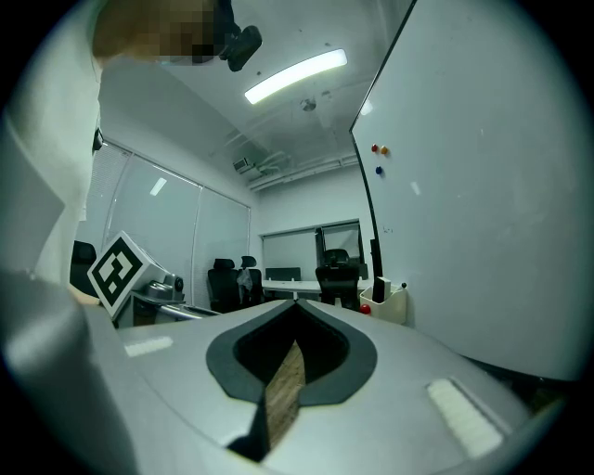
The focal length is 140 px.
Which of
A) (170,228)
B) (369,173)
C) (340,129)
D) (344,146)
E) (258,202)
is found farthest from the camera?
(258,202)

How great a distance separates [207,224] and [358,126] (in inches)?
92.69

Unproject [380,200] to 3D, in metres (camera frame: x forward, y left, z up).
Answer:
(0.457, -0.303, 0.122)

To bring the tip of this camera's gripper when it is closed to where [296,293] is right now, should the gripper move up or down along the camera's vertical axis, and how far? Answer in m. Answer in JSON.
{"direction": "down", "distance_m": 0.772}

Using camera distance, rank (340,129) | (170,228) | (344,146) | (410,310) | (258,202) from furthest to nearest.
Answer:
(258,202) > (344,146) > (340,129) > (170,228) > (410,310)

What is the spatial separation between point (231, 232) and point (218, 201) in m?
0.610

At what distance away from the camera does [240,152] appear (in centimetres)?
263.9

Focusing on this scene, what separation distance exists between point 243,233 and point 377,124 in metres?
2.762

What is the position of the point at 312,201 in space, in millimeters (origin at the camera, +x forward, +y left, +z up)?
(2661, -294, 633)

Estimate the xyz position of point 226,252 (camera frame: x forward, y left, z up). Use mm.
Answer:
(2330, 1243, -325)

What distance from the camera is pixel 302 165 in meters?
2.488

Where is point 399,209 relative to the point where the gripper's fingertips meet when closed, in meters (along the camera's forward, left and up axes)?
(0.261, -0.317, 0.130)

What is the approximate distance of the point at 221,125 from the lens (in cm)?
217.9

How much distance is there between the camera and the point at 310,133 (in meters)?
2.294

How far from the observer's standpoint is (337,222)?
2.415 metres

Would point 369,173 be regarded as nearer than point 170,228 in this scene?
Yes

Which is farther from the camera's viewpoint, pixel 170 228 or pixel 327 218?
pixel 327 218

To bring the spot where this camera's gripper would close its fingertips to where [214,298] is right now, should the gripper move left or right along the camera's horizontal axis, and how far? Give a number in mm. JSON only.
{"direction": "left", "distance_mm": 1207}

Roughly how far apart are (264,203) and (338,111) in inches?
92.51

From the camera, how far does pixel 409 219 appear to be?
331mm

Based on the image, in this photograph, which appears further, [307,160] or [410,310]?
[307,160]

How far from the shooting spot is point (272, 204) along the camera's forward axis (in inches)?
120.18

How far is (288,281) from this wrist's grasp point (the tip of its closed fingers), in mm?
2465

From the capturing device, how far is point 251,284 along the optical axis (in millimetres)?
2059

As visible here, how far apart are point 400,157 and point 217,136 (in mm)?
3205

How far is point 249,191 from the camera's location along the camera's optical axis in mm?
3007

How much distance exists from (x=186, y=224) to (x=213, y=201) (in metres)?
0.645
